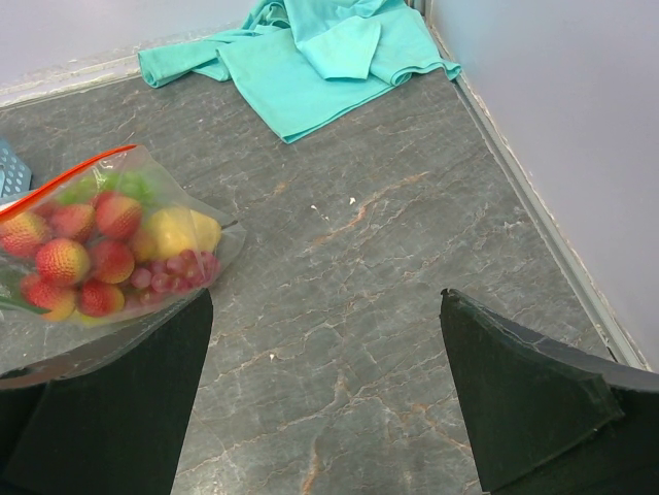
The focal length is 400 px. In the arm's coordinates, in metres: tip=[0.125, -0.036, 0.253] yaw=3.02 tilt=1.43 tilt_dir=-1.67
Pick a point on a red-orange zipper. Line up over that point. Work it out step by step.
Red-orange zipper: pixel (28, 201)
Spot straight below the gripper: (370, 409)
Gap right in the image ≈ -0.219 m
Gap up in the image ≈ 0.111 m
Image right, in the arm's axes = (cos(yaw), sin(yaw)) = (cos(3.02), sin(3.02)) = (-0.993, 0.121)
Image up, in the arm's axes = (-sin(yaw), cos(yaw)) = (-0.121, -0.993)
Move = gap right · image right + gap up · image up = -0.219 · (-0.993, 0.121) + 0.111 · (-0.121, -0.993) = (0.204, -0.137) m
Target = tip + move = (0.125, -0.036) + (0.204, -0.137) = (0.329, -0.173) m
Distance to move = √(0.204² + (-0.137)²) = 0.246 m
Already lined up (within 0.02 m)? 0.246 ≥ 0.02, so no
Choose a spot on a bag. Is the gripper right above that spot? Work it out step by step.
Bag: pixel (108, 244)
Spot straight below the gripper: (370, 409)
Gap right in the image ≈ -0.206 m
Gap up in the image ≈ 0.116 m
Image right, in the arm's axes = (cos(yaw), sin(yaw)) = (cos(3.02), sin(3.02)) = (-0.993, 0.121)
Image up, in the arm's axes = (-sin(yaw), cos(yaw)) = (-0.121, -0.993)
Move = gap right · image right + gap up · image up = -0.206 · (-0.993, 0.121) + 0.116 · (-0.121, -0.993) = (0.191, -0.140) m
Target = tip + move = (0.125, -0.036) + (0.191, -0.140) = (0.316, -0.176) m
Distance to move = √(0.191² + (-0.140)²) = 0.237 m
Lined up (within 0.02 m)? 0.237 ≥ 0.02, so no
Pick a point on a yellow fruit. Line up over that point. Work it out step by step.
Yellow fruit: pixel (177, 234)
Spot straight below the gripper: (370, 409)
Gap right in the image ≈ -0.176 m
Gap up in the image ≈ 0.156 m
Image right, in the arm's axes = (cos(yaw), sin(yaw)) = (cos(3.02), sin(3.02)) = (-0.993, 0.121)
Image up, in the arm's axes = (-sin(yaw), cos(yaw)) = (-0.121, -0.993)
Move = gap right · image right + gap up · image up = -0.176 · (-0.993, 0.121) + 0.156 · (-0.121, -0.993) = (0.156, -0.176) m
Target = tip + move = (0.125, -0.036) + (0.156, -0.176) = (0.281, -0.212) m
Distance to move = √(0.156² + (-0.176)²) = 0.235 m
Already lined up (within 0.02 m)? 0.235 ≥ 0.02, so no
